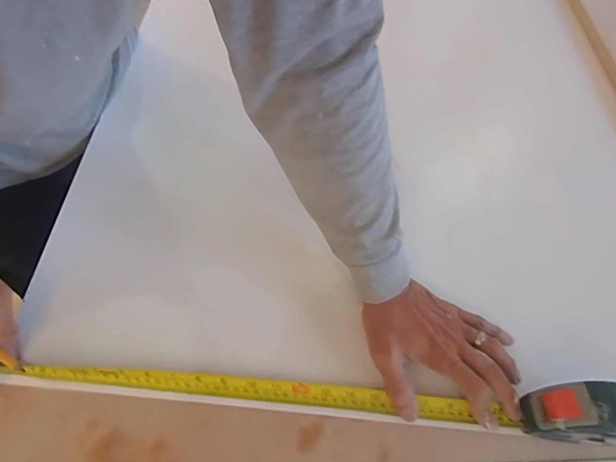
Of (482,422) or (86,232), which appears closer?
(482,422)

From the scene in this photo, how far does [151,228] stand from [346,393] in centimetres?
31.3

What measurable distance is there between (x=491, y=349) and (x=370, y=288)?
13.8cm

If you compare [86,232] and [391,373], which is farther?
[86,232]

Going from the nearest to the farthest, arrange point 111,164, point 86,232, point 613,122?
1. point 86,232
2. point 111,164
3. point 613,122

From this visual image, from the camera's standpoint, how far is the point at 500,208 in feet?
2.627

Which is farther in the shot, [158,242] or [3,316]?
[158,242]

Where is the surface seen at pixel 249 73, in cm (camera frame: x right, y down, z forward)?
(-4.8, -12.5, 30.5)

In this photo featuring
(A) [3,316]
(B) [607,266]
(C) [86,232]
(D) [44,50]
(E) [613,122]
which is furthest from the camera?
(E) [613,122]

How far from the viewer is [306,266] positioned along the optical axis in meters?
0.471

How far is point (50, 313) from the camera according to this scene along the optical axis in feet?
1.269

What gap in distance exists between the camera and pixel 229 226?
1.657ft

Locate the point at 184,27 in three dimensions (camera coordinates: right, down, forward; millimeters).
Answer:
(-180, -291, 544)

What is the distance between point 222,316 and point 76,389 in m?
0.162

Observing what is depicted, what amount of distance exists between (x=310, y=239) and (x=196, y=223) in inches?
6.14

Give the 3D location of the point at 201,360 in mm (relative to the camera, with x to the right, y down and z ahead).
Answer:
(-114, 138, 390)

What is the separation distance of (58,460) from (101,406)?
0.054m

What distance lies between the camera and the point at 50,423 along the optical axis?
33.2 centimetres

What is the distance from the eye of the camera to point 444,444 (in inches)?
15.06

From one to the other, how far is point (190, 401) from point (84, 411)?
3.93 inches

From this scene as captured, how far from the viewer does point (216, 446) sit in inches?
13.71

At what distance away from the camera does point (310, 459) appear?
14.09 inches

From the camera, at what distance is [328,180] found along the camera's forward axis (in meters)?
0.355
